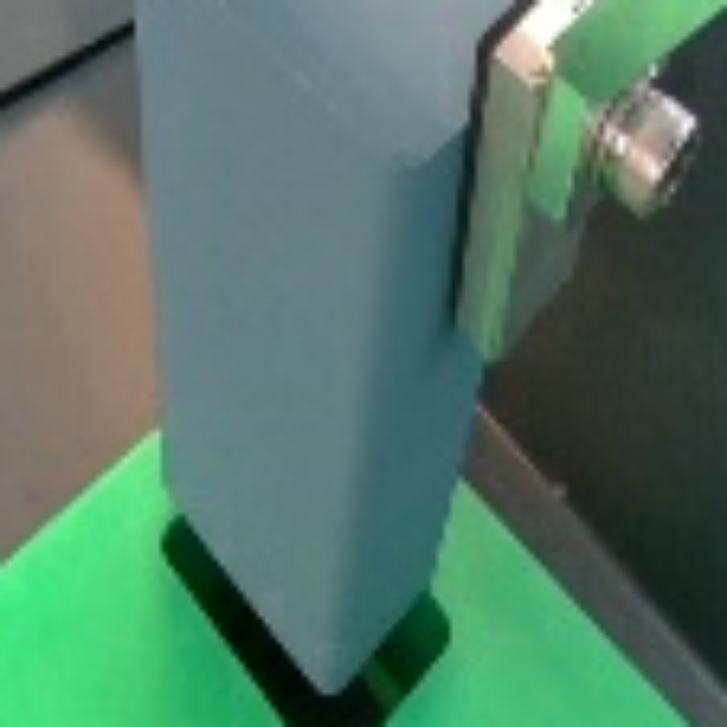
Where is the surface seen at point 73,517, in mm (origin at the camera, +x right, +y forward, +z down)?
(-59, 204, 24)

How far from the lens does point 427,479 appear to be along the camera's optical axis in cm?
16.3

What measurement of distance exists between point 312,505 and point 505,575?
6.1 cm

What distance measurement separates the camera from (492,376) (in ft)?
0.921

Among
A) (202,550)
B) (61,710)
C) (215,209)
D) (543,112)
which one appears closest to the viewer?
(543,112)

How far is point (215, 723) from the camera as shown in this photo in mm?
185

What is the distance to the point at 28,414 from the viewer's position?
0.277 metres

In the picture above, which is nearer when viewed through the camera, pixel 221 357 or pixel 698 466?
pixel 221 357

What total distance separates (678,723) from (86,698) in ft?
0.362

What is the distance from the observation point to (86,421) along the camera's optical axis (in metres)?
0.277

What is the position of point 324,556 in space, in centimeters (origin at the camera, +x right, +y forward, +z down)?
(-0.6, 16.3, 2.3)

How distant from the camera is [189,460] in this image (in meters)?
0.183

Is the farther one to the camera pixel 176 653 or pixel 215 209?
pixel 176 653

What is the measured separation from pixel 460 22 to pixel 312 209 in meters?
0.024

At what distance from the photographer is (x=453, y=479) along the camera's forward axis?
173mm

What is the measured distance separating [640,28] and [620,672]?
11.6 cm

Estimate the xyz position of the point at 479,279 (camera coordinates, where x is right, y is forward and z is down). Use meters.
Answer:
(0.014, 0.127, -0.008)

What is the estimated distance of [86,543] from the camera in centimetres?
20.1

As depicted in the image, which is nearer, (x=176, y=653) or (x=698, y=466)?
(x=176, y=653)

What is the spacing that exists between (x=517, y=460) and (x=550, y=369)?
0.022 meters

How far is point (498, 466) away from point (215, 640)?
0.351ft

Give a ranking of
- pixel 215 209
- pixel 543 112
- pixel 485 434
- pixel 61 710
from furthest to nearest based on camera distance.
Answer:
pixel 485 434
pixel 61 710
pixel 215 209
pixel 543 112

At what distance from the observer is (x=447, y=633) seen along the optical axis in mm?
200
